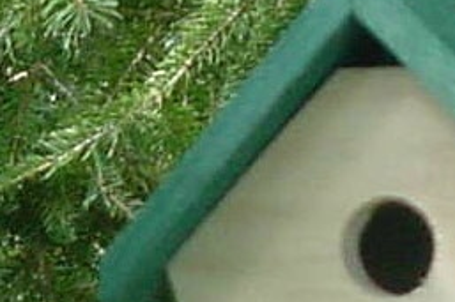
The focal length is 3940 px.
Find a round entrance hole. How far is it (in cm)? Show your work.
Position in the image: (392, 246)
Edge pixels: (374, 203), (409, 292)
Size in pixels = √((409 − 374)² + (292 − 203)²) = 96 px
Actual size ≈ 3.1 cm
Distance = focal length × actual size ÷ size in pixels = 3940 × 3.1 ÷ 96 = 127.2 cm
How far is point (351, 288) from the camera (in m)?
1.246
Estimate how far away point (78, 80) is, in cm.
163.6
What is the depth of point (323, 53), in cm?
124.6
